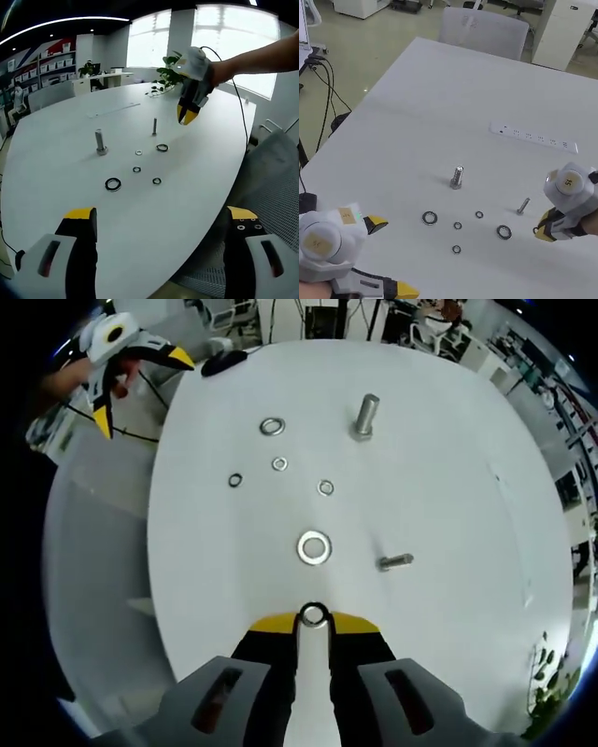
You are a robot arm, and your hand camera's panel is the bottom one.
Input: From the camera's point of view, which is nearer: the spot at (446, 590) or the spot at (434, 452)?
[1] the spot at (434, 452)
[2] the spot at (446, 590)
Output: 2
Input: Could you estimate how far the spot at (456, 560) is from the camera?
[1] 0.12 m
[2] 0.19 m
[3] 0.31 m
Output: 2
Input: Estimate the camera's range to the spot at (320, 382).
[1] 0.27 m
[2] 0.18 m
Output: 1
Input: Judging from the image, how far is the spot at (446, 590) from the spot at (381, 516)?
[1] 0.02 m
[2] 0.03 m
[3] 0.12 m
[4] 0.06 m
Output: 3
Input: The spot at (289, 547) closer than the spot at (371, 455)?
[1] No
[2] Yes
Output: 2
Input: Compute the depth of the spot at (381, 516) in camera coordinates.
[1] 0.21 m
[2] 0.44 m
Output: 1
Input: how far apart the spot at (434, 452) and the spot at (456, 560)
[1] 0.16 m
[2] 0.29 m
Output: 1
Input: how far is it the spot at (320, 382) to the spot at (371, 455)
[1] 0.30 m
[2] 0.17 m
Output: 2
